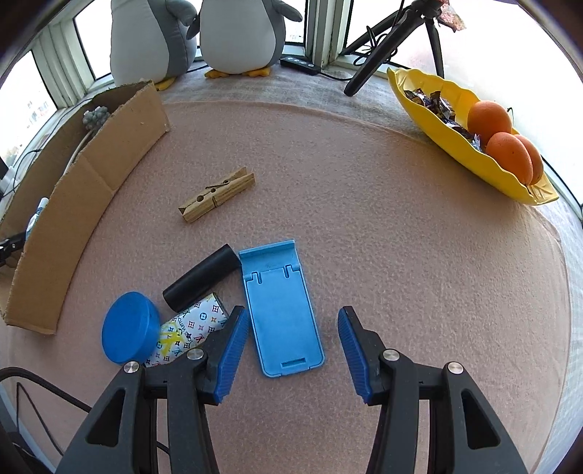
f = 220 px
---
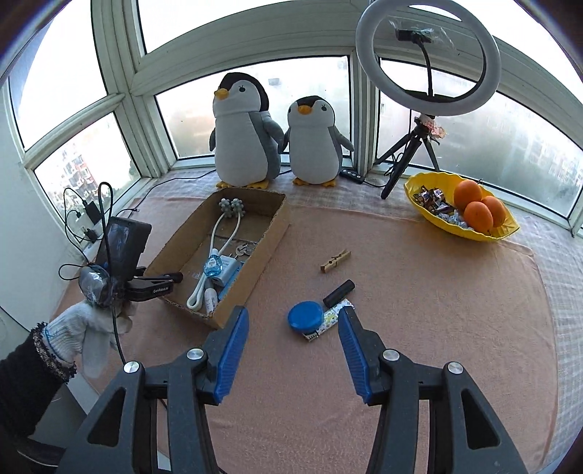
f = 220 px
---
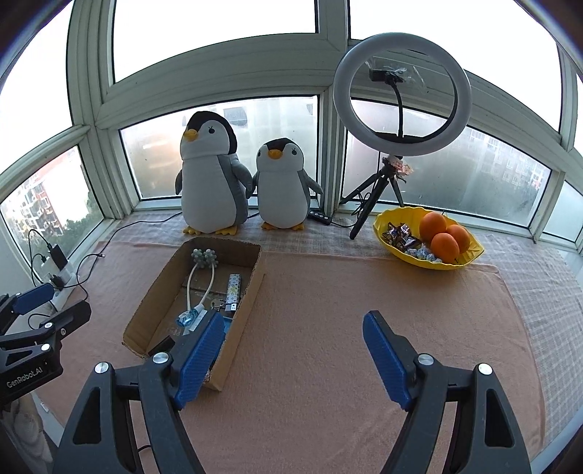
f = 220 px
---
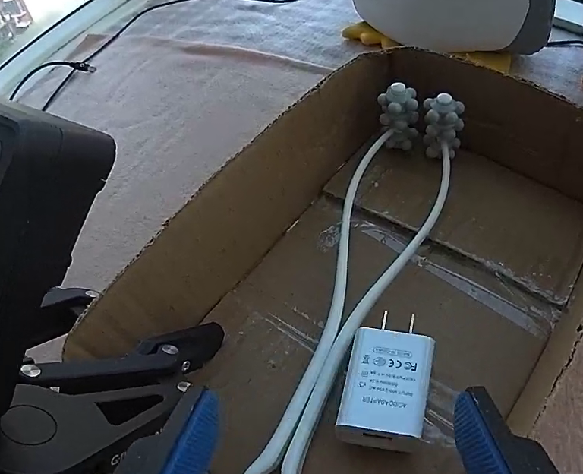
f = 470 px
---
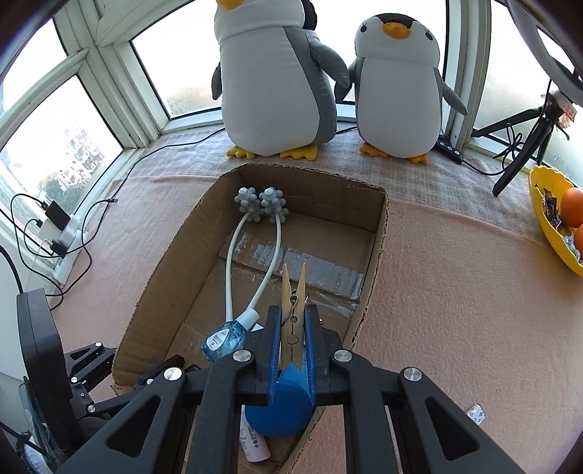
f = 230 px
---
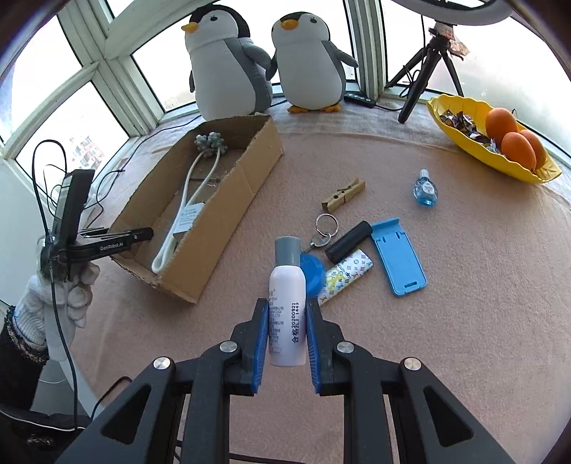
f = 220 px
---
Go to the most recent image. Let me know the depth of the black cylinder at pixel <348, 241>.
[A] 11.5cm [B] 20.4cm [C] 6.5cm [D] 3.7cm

B

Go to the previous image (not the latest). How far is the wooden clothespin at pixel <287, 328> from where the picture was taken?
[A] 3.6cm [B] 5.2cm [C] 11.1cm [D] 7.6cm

C

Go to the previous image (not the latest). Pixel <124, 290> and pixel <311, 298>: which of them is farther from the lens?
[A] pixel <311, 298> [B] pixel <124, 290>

B

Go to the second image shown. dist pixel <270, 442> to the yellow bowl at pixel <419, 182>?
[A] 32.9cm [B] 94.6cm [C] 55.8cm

C

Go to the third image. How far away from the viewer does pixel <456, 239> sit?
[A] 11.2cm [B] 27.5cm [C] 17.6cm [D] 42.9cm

D

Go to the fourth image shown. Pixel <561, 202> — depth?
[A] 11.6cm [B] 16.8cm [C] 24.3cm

C

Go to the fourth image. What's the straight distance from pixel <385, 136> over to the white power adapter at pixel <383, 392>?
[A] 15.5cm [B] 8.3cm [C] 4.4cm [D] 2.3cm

A

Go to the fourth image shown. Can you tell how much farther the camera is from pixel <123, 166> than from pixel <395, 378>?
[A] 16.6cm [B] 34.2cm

A

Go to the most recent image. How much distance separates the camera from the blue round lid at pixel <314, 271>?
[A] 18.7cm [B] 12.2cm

A

